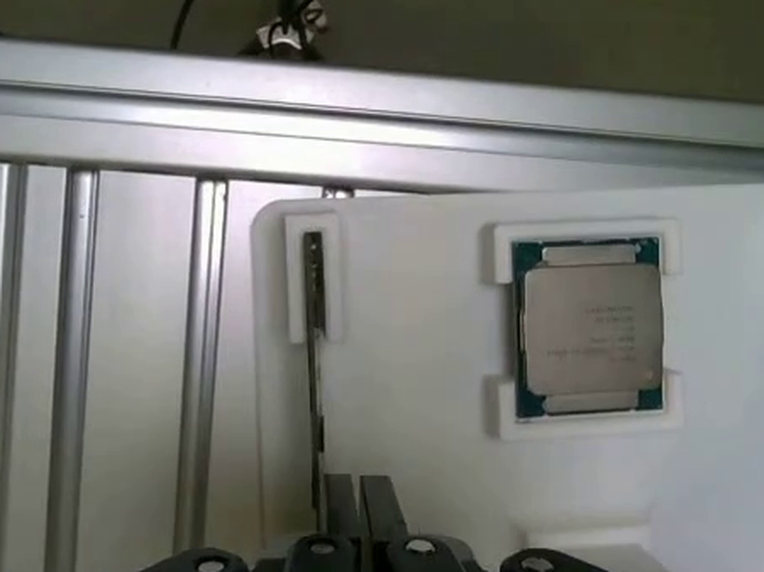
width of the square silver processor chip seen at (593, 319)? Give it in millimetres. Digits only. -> 42
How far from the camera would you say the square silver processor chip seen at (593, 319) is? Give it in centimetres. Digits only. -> 19.4
